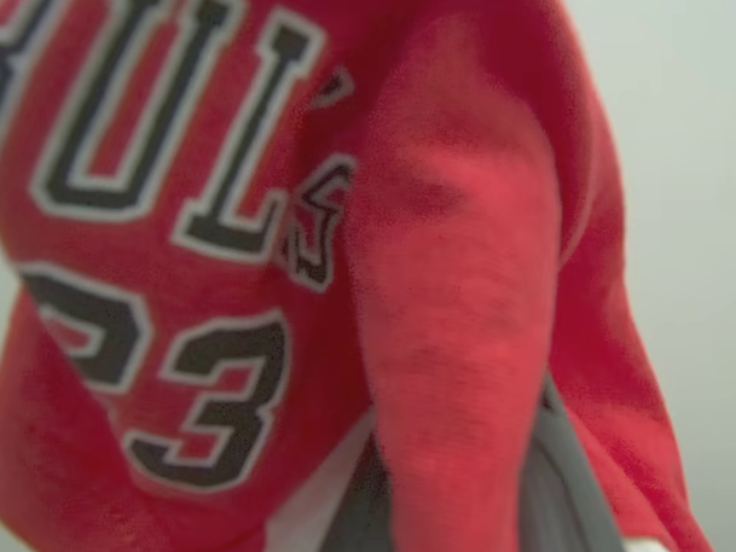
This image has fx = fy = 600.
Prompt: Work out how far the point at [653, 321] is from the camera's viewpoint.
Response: 746 millimeters, roughly.

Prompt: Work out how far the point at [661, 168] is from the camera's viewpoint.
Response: 703 millimeters, roughly.

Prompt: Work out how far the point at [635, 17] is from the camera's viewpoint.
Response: 645 millimeters, roughly.

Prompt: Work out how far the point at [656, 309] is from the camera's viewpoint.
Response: 748 millimeters, roughly.

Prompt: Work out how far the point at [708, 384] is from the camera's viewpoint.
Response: 815 millimeters, roughly.

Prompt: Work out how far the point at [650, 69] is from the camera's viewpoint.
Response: 666 millimeters, roughly.

